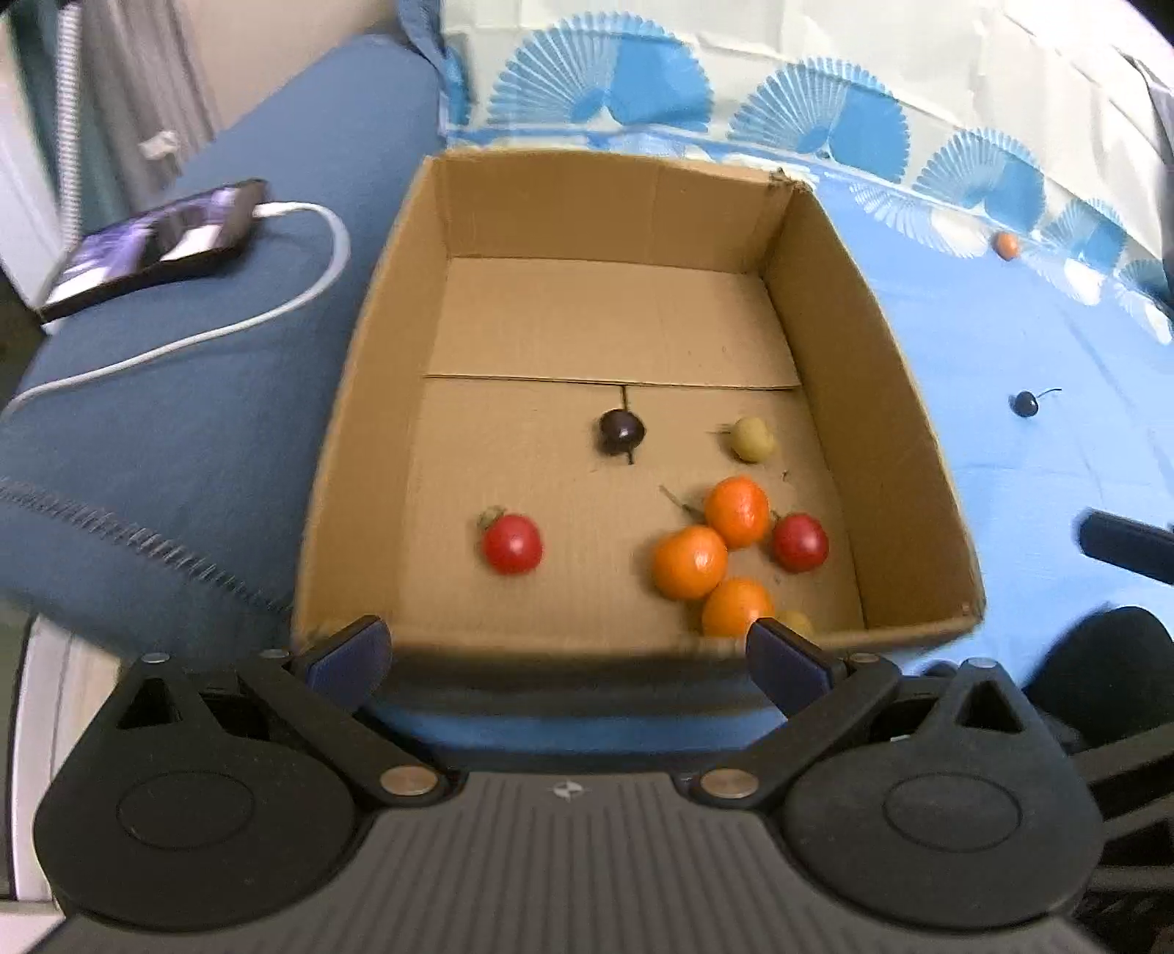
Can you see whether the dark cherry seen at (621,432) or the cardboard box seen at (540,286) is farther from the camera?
The cardboard box
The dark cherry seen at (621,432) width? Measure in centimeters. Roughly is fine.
Approximately 3 cm
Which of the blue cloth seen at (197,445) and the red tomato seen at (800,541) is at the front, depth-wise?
The blue cloth
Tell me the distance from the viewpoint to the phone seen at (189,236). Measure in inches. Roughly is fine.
Approximately 9 in
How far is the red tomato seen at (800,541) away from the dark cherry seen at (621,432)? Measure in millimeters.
Approximately 122 mm
